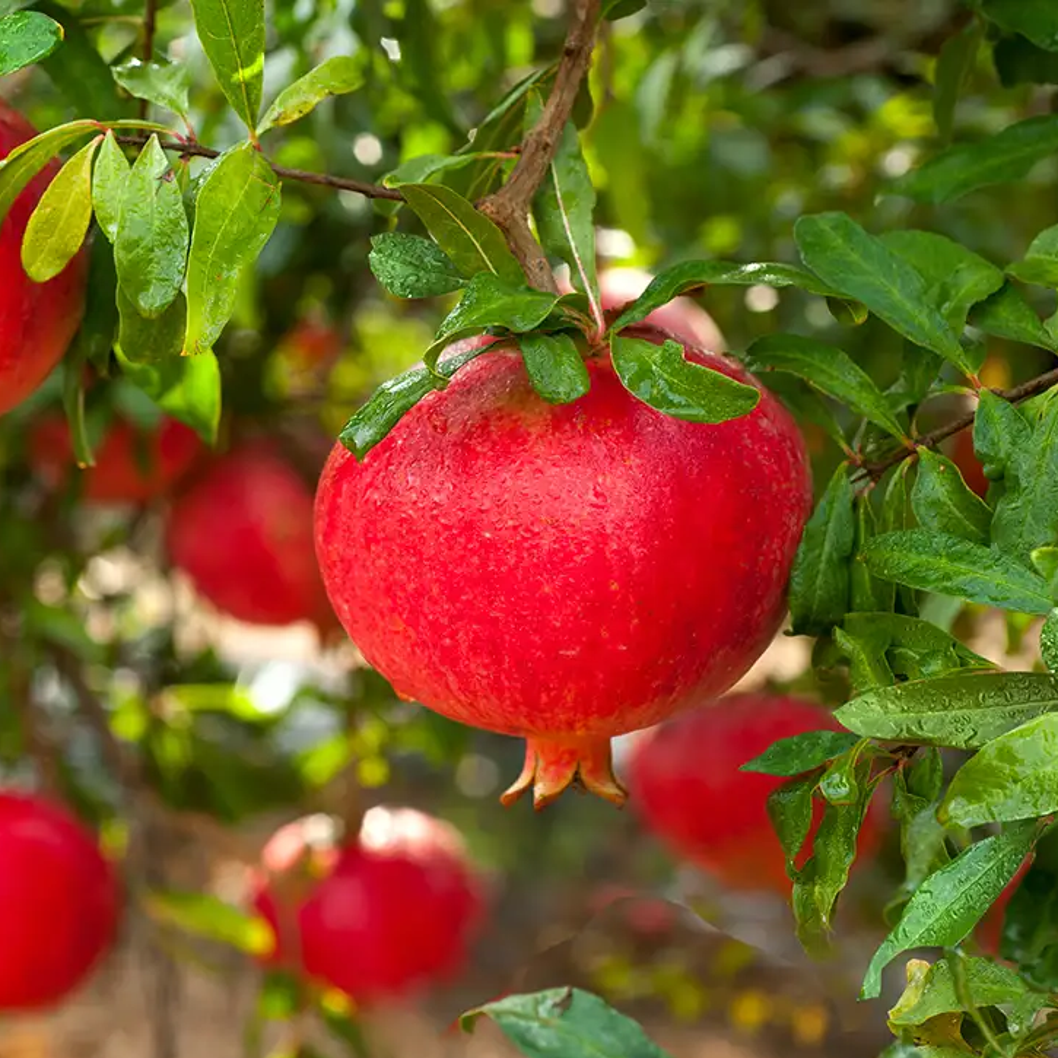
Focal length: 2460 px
- the red pomegranate at (565, 558) camera range: 46 cm
- the pomegranate calyx at (566, 771) camera depth: 50 cm
- sensor-to-glossy leaf at (226, 238) distance: 46 cm
- the surface at (661, 460) range from camera: 46 cm
- the surface at (483, 439) observed depth: 46 cm
- straight-line distance the red pomegranate at (565, 558) to the surface at (483, 439): 3 cm
